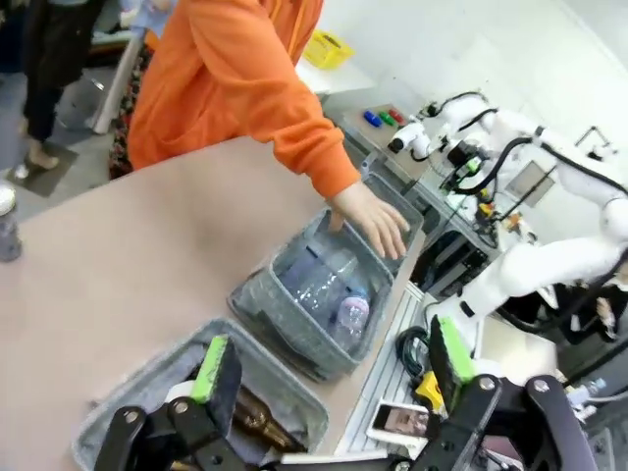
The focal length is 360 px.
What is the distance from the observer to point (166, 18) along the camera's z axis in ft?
2.902

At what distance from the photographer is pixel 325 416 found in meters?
0.452

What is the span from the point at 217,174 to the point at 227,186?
0.138 ft

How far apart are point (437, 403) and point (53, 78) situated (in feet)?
5.668

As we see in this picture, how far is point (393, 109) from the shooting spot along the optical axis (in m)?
2.741

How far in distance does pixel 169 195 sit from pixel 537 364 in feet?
4.179

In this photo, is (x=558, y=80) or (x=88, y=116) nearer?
(x=88, y=116)

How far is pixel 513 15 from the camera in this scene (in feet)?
8.198

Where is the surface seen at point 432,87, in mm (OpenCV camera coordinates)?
(1174, -1535, 3206)

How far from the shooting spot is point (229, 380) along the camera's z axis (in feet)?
0.392

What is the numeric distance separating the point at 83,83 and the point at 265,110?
219.2 centimetres

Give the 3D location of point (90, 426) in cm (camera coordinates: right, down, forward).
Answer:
(-23.2, 19.2, 28.0)

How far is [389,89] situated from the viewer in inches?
134.02

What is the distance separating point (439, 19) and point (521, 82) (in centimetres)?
101.0

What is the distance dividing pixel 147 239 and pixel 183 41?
1.405ft

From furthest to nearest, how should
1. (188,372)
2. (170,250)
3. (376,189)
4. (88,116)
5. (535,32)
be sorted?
(535,32) > (88,116) > (376,189) > (170,250) > (188,372)

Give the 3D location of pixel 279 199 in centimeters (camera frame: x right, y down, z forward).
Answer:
(-8.5, -9.9, 84.1)

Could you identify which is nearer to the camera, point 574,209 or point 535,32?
point 535,32

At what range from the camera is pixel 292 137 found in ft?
1.837

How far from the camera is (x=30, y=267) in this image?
401mm

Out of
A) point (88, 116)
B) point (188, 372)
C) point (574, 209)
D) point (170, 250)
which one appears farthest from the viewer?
point (574, 209)

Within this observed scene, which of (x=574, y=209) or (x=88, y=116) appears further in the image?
(x=574, y=209)

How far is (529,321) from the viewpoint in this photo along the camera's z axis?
93.90 inches
